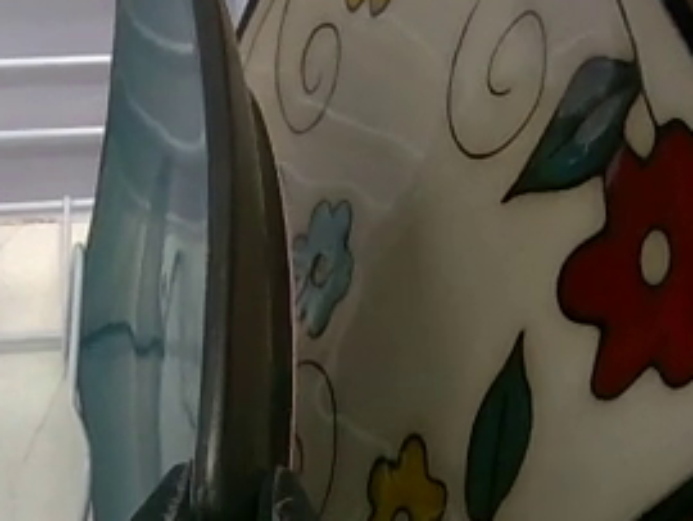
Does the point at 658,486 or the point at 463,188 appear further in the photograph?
the point at 463,188

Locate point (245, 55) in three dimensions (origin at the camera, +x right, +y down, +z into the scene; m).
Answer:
(-0.031, -0.062, 0.314)

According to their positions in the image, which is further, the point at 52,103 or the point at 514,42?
the point at 52,103

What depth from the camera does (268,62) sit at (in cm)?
30.2

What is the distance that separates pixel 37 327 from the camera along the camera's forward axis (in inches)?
13.45

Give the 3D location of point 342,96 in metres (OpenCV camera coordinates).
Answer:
(-0.001, -0.041, 0.260)

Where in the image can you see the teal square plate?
(157,239)

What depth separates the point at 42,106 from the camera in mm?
349

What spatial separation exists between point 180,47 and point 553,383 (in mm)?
83

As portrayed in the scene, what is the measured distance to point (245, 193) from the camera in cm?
15.2

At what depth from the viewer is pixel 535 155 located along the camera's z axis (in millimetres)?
179

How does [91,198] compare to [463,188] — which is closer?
[463,188]

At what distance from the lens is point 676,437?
12.9cm

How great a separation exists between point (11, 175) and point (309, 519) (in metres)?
0.280

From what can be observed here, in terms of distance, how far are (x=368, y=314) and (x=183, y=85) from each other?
0.255ft

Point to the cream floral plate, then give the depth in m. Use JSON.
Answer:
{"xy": [555, 186], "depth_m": 0.172}

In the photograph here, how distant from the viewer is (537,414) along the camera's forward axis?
0.163m

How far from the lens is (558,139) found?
0.566 feet

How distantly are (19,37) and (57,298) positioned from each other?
8.8 centimetres
